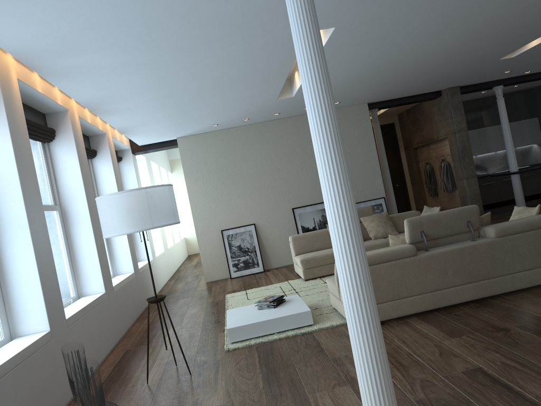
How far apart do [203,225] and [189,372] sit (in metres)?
5.42

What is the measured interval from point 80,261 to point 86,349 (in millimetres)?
1393

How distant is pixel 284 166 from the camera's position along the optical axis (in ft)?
31.7

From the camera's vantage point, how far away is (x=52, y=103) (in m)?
5.43

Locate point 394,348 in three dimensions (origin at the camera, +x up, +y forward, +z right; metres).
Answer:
(-1.20, 3.89, 1.03)

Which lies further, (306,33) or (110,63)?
(110,63)

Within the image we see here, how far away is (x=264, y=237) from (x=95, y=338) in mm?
4869

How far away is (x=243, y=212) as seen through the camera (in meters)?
9.56

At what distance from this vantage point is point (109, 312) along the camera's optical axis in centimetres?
587

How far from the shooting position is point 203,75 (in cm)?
552

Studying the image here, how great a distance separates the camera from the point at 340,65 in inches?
249

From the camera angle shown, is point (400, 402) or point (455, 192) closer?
point (400, 402)

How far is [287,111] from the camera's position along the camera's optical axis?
8972 millimetres

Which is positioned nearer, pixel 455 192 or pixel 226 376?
pixel 226 376

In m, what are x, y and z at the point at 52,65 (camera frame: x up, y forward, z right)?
(1.25, 4.27, -1.99)

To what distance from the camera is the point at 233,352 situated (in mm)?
4628

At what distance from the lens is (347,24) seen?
187 inches

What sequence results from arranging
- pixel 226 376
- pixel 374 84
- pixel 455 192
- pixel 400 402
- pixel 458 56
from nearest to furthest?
pixel 400 402 → pixel 226 376 → pixel 458 56 → pixel 374 84 → pixel 455 192

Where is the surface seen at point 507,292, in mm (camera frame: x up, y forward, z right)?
(-916, 4793, 2424)

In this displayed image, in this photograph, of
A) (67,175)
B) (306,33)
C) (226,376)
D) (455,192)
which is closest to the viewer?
(306,33)

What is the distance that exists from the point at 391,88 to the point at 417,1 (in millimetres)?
4353

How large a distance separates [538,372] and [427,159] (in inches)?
371

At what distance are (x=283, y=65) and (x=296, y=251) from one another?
11.0ft
